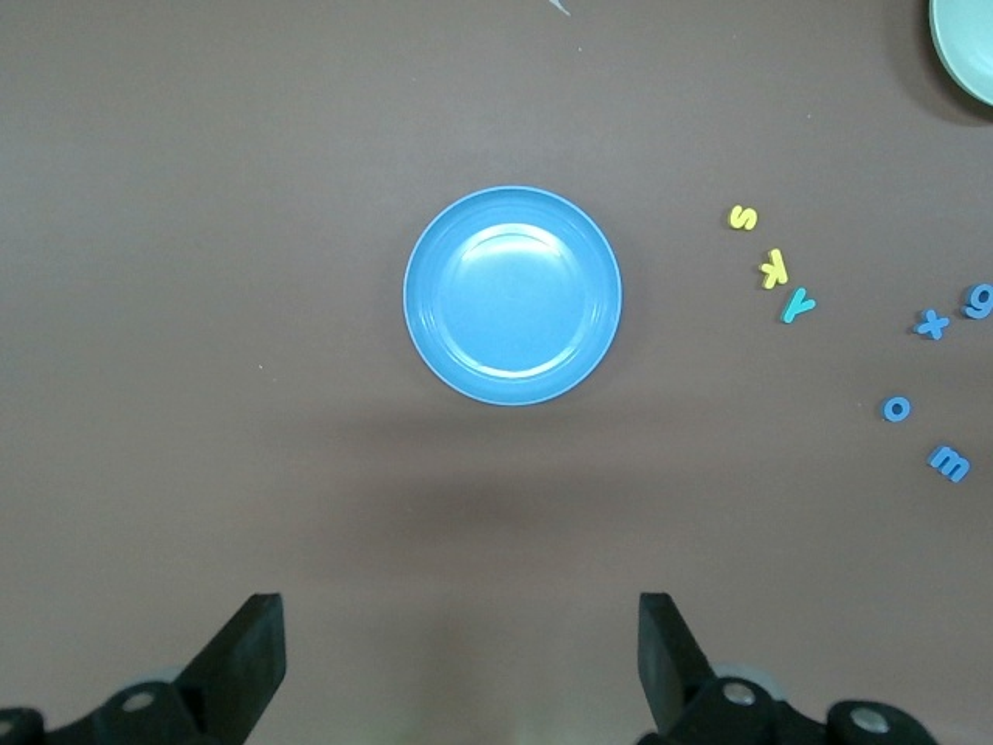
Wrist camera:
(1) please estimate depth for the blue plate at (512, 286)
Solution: 558 mm
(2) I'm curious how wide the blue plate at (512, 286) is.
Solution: 195 mm
